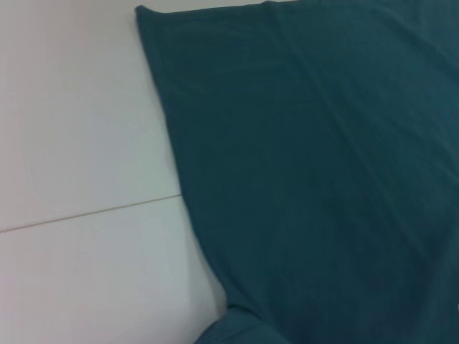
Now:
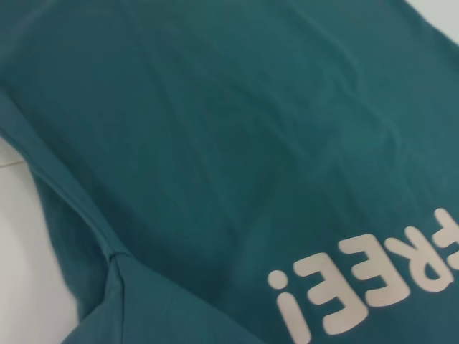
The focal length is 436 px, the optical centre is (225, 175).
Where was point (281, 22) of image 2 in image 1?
[446, 71]
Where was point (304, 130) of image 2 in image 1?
out of view
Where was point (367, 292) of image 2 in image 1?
out of view
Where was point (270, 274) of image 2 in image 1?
out of view
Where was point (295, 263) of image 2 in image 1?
out of view
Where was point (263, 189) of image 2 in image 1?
[449, 223]
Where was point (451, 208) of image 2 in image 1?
out of view
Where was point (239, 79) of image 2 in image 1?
[412, 122]
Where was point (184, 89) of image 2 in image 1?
[363, 128]
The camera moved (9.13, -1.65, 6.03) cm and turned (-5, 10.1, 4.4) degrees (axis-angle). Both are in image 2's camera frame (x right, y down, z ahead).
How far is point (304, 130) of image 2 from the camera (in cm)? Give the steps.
Same point in image 1: out of view, so can't triangulate
Depth ≈ 38.5 cm
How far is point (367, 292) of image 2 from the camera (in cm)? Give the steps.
Same point in image 1: out of view, so can't triangulate
Depth ≈ 30.1 cm
